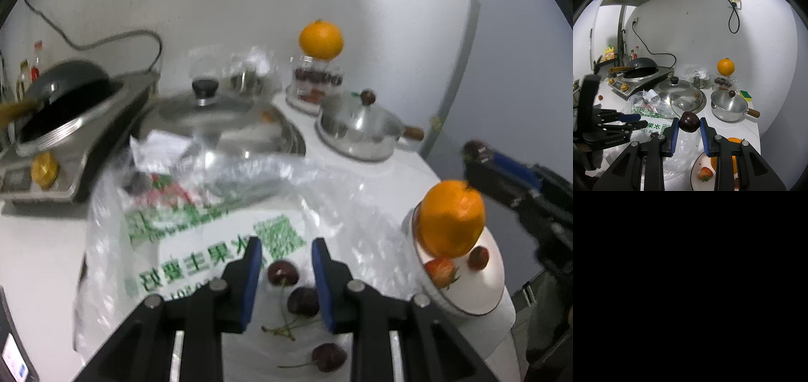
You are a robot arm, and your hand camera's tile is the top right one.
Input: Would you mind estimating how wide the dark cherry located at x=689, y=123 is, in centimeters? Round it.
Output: Approximately 3 centimeters
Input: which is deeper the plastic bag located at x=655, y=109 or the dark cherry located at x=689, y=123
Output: The plastic bag
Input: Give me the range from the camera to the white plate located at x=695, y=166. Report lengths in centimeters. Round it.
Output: Approximately 16 centimeters
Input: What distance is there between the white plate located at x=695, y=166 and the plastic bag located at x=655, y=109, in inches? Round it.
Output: Approximately 10 inches
